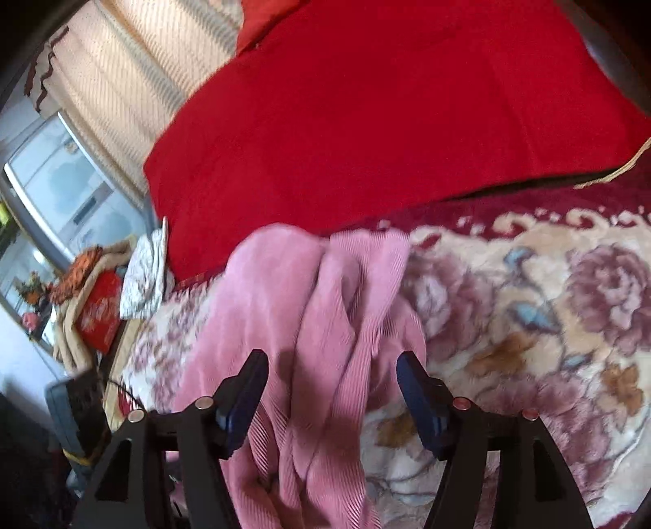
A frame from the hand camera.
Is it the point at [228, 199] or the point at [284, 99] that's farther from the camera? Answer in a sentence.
The point at [228, 199] sits farther back.
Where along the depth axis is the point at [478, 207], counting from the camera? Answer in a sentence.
It's about 27.1 centimetres away.
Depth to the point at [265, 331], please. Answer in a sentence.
The depth is 15.8 centimetres.
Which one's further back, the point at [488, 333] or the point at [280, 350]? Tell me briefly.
The point at [488, 333].
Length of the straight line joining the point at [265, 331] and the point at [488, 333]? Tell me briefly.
About 17.2 centimetres, straight-line.
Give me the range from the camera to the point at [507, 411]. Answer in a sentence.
I'd estimate 12.4 centimetres.
